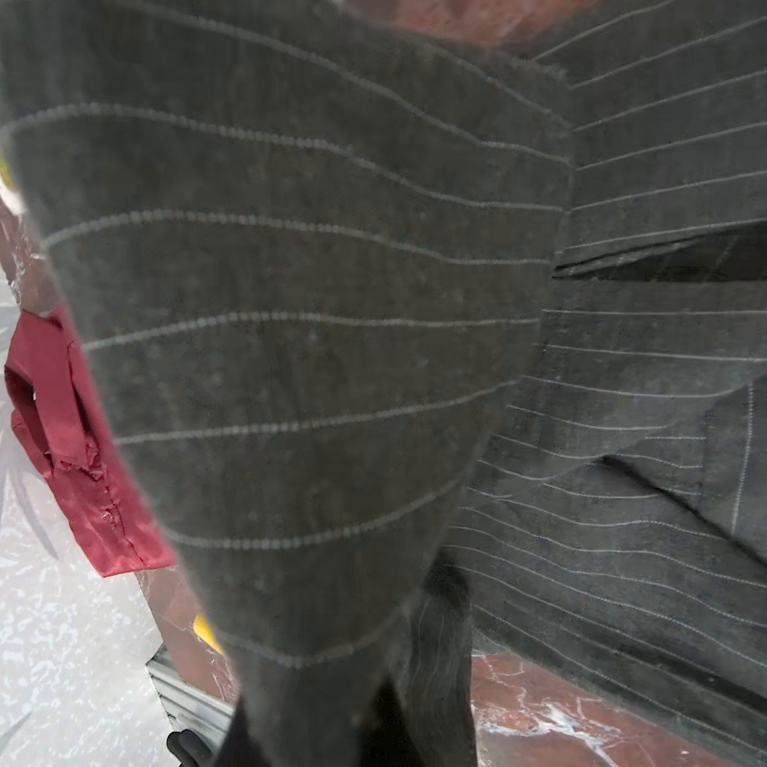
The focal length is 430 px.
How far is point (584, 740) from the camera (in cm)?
22.0
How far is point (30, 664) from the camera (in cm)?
49.5
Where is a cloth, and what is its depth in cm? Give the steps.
Location: (61, 427)
Endpoints: (18, 322), (128, 571)
Size in the image = √((128 − 18)² + (571 − 322)²) = 272 px
True size ≈ 25.3 cm
Distance from the camera = focal length × true size / size in the image = 430 × 25.3 / 272 = 40.0 cm
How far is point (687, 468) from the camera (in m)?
0.146
